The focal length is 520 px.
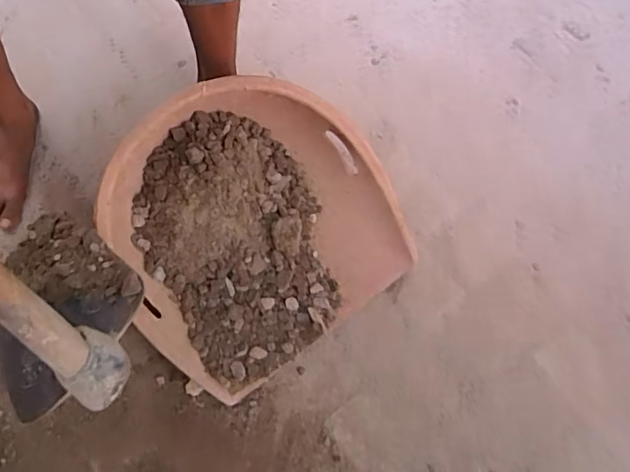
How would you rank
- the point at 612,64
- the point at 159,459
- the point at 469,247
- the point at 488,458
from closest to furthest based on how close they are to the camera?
the point at 159,459 < the point at 488,458 < the point at 469,247 < the point at 612,64

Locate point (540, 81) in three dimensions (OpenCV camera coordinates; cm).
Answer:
(41.3, -30.4, 107.7)

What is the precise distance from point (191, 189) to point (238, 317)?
0.210 metres

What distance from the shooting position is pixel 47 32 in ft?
2.949

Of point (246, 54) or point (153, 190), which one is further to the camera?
point (246, 54)

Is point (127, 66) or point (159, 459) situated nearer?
point (159, 459)

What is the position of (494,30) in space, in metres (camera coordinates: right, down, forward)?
(0.345, -0.417, 1.095)

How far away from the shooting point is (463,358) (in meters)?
0.884

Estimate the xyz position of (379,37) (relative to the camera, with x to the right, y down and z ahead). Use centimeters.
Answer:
(12.0, -39.8, 104.1)

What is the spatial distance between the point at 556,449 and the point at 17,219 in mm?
889

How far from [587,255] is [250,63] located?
0.656 metres

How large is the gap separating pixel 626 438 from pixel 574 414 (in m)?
0.072

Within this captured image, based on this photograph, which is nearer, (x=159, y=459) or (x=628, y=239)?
(x=159, y=459)

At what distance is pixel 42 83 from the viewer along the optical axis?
87.8 cm

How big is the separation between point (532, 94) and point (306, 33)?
0.436 meters

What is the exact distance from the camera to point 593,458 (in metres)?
0.873

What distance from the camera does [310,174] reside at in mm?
879

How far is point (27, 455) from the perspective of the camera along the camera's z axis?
72.9cm

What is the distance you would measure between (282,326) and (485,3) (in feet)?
2.604

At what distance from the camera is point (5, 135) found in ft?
2.528

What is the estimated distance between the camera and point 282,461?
31.30 inches

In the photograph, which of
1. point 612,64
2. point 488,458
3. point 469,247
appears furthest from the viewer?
point 612,64

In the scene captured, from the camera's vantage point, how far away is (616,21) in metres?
1.163
